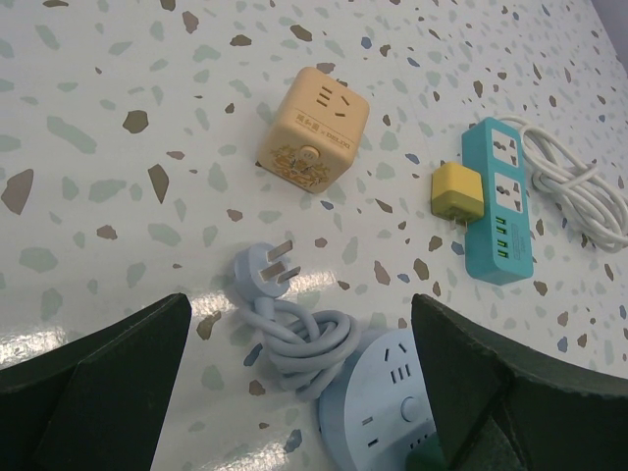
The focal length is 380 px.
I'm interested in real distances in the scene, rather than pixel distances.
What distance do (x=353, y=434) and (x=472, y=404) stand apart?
0.142m

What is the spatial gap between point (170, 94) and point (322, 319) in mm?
188

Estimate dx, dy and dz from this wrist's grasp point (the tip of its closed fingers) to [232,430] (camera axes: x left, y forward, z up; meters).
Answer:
(0.043, 0.073, -0.087)

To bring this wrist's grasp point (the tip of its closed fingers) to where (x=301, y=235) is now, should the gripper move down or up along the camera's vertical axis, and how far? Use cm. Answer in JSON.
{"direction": "up", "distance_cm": 2.6}

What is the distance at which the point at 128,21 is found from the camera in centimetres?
27.1

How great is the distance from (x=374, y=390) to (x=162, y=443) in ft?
0.398

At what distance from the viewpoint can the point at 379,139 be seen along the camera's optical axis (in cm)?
34.1

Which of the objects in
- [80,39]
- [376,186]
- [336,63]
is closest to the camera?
[80,39]

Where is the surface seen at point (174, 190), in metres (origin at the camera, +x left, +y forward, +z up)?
(0.095, 0.249, 0.031)

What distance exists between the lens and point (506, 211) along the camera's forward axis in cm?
34.0

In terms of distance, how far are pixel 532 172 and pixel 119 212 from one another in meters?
0.409

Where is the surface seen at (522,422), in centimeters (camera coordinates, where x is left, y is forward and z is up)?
(-3.7, 6.9, -3.4)

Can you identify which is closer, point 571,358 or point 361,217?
point 361,217

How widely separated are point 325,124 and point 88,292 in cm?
17.1

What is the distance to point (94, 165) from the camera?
0.233 metres

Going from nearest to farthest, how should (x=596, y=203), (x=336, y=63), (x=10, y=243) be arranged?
1. (x=10, y=243)
2. (x=336, y=63)
3. (x=596, y=203)

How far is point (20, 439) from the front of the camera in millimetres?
64

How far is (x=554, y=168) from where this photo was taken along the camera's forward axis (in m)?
0.395

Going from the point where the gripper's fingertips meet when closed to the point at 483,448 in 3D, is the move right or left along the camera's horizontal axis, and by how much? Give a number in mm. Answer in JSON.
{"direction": "right", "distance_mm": 45}

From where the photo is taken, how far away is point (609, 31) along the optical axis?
0.657 meters

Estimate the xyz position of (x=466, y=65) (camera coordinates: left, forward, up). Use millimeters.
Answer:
(-168, 437, 200)

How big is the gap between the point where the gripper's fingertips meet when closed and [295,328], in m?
0.097

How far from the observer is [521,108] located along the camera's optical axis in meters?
0.459

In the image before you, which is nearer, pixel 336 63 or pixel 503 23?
pixel 336 63

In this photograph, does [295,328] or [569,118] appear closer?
[295,328]

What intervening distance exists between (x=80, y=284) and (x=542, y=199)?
0.439m

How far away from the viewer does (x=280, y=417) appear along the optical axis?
0.771ft
